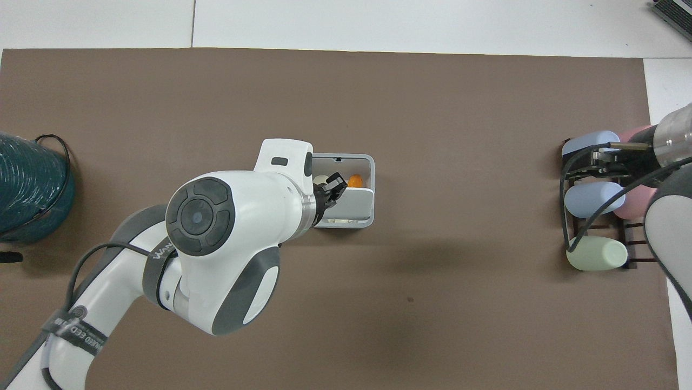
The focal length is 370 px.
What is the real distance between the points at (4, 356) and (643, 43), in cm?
168.7
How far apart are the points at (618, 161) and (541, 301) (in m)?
0.492
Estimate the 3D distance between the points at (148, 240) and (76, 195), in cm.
63.5
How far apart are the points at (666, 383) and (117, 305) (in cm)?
109.2
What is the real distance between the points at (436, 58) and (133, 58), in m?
0.761
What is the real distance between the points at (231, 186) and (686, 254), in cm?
37.7
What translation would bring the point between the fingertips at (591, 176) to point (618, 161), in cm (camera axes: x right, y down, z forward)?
-3.8, -1.3, -10.8
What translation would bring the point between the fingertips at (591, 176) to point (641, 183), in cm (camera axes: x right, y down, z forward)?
-9.6, 1.8, -21.7
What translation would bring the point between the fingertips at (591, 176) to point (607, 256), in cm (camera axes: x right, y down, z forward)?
14.4, 15.2, 16.9
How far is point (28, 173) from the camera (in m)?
0.747
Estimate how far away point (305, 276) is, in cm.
85.5
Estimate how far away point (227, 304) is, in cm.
36.8
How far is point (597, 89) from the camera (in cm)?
92.7
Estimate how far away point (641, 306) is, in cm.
85.3
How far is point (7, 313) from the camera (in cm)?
82.1
